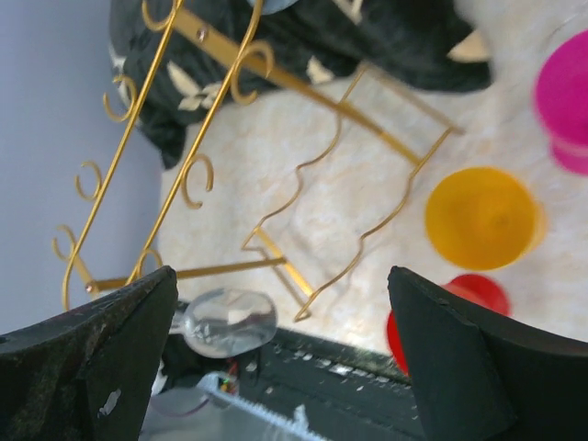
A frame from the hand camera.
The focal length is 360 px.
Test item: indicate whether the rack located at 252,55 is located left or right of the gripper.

Left

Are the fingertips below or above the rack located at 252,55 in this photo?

Below

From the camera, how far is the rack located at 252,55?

Roughly 0.212 meters

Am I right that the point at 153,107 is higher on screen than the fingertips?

Yes

